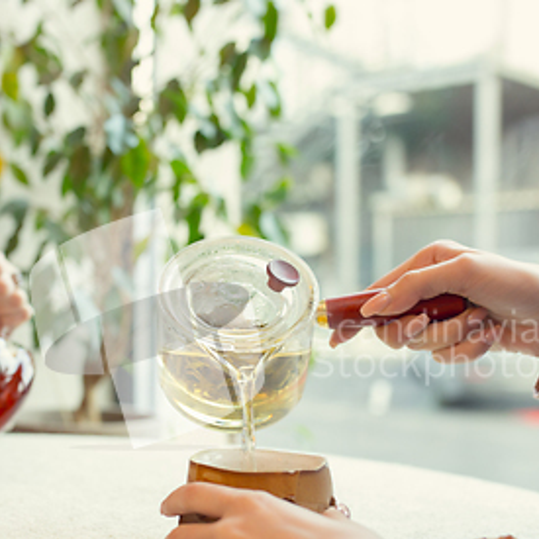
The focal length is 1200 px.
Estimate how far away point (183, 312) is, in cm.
73.0
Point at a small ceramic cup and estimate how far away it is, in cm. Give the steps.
Pixel: (265, 475)
Endpoints: (189, 467), (332, 485)
Size in pixels = √((332 - 189)² + (485 - 467)²) = 144 px
Physical size ≈ 8.1 cm
Distance = focal length · physical size / size in pixels = 1200 · 8.1 / 144 = 67.5 cm
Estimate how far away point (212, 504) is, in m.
0.64
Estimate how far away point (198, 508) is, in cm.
64.5
